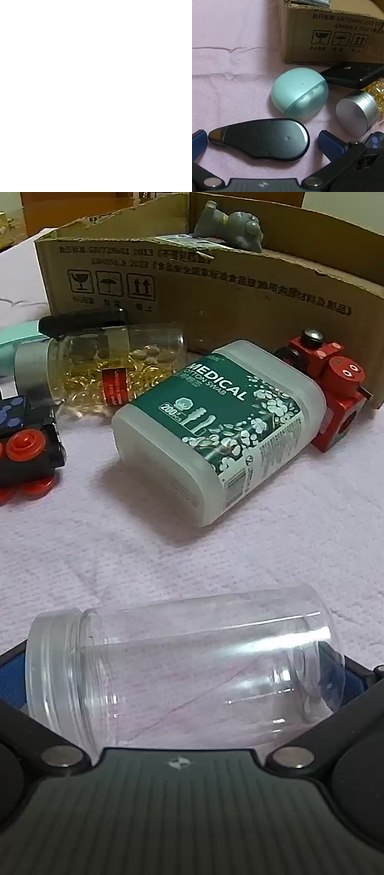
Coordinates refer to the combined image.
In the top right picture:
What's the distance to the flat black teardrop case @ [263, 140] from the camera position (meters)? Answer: 0.132 m
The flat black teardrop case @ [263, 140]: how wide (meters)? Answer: 0.033 m
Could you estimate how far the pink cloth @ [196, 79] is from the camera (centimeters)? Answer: 18.9 cm
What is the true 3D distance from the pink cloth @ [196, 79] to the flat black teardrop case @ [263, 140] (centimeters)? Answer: 11.0 cm
